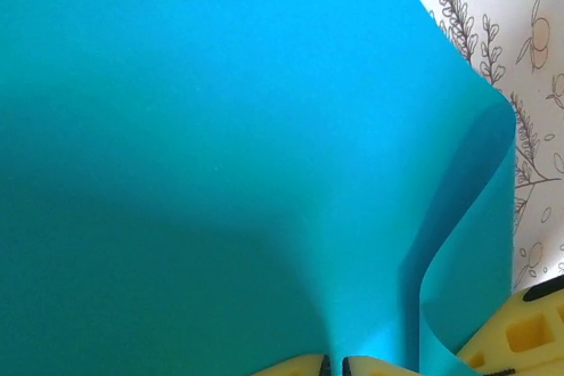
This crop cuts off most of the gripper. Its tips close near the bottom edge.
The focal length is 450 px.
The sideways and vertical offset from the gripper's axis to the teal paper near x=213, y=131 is 0.02 m left and 0.05 m up.
